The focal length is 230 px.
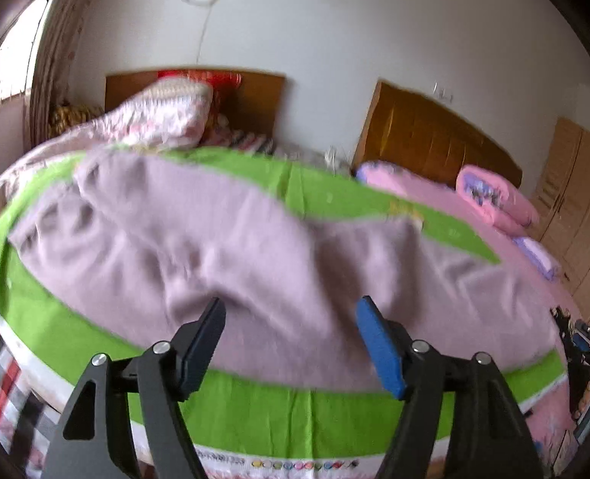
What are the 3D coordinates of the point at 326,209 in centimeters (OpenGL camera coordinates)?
(4.9, 4.6, -35.8)

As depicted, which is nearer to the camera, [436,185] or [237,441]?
[237,441]

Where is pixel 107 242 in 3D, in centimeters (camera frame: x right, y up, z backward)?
(-17.7, -0.3, -17.0)

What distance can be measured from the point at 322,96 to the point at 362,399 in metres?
1.604

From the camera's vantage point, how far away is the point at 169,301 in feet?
0.481

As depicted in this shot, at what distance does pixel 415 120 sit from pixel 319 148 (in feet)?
2.315

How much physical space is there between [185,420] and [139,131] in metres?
1.076

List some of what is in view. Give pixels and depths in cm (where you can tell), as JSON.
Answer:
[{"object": "pants", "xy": [225, 243]}, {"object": "green mat", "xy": [278, 418], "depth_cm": 11.2}, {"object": "folded pink quilt", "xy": [495, 197]}]

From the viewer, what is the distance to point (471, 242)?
463 mm

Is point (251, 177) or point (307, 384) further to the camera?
point (251, 177)

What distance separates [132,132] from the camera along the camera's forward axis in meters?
0.766

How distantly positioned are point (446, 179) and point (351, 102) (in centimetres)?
88.3

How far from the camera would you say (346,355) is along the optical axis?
0.159m

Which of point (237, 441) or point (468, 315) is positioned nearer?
point (237, 441)

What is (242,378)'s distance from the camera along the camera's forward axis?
12.8cm

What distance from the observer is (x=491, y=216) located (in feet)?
3.505

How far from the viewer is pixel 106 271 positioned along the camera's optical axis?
0.490 feet

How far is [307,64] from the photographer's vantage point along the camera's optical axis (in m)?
1.203
